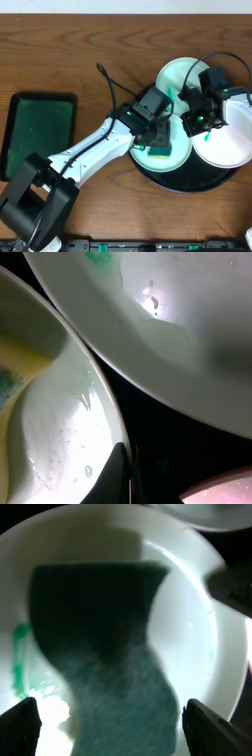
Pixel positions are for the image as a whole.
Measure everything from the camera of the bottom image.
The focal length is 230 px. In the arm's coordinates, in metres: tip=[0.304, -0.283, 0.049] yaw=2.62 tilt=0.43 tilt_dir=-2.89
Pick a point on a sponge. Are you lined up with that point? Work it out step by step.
Sponge: pixel (104, 644)
Where the gripper would land: (95, 689)
Offset right in the picture ~ 0.004 m
Offset up in the picture ~ 0.024 m
Picture right, in the arm's axes = (cos(yaw), sin(yaw)) = (cos(2.62), sin(2.62)) = (-0.867, 0.498)
Picture up, in the arm's axes = (-sin(yaw), cos(yaw)) = (-0.498, -0.867)
Move = offset right * picture right + offset up * picture up = 0.004 * (-0.867, 0.498) + 0.024 * (-0.498, -0.867) = (-0.015, -0.019) m
New position = tip + move = (0.304, -0.283) + (-0.015, -0.019) = (0.289, -0.302) m
Distance to move = sqrt((-0.015)**2 + (-0.019)**2) = 0.024 m
Lined up (within 0.02 m)? 0.024 >= 0.02, so no
